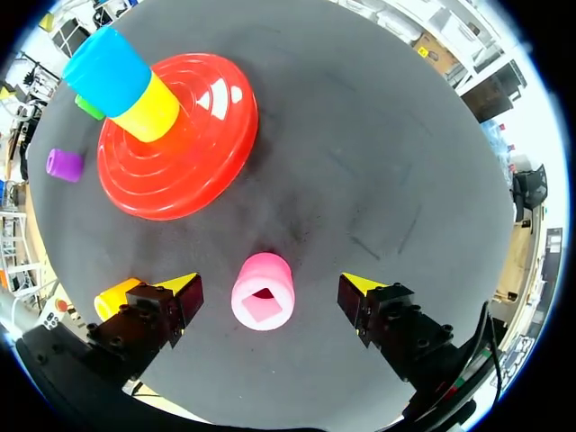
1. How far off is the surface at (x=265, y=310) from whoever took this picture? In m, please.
0.091
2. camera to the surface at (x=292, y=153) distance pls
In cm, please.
14.9
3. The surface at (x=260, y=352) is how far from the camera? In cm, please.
13.9
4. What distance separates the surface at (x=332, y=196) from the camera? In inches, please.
5.8
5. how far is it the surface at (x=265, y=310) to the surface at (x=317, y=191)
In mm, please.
96
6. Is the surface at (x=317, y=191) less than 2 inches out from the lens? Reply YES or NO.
NO
